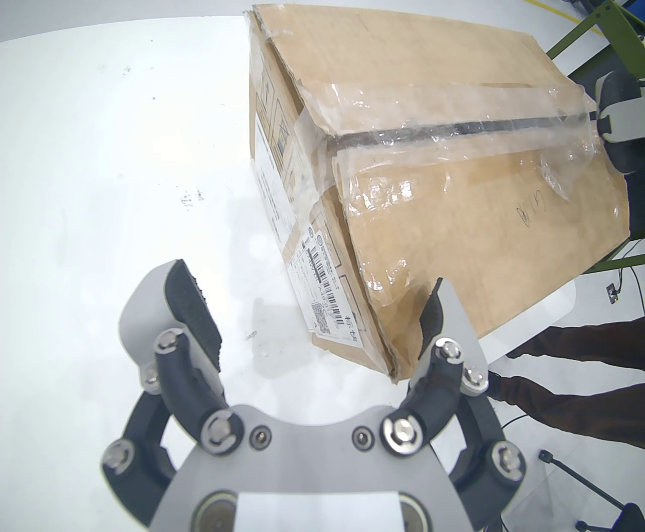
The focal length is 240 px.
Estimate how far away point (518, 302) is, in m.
0.146
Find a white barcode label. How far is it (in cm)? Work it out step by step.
Pixel: (321, 296)
Edges: (299, 241), (339, 342)
Size in the image = sqrt((339 - 299)^2 + (342 - 241)^2) = 109 px
True size: about 8.4 cm
Distance = focal length * true size / size in the image = 240 * 8.4 / 109 = 18.5 cm
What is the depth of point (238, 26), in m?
0.327
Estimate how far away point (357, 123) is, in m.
0.121
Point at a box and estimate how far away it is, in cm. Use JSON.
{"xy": [415, 150], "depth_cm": 13.3}
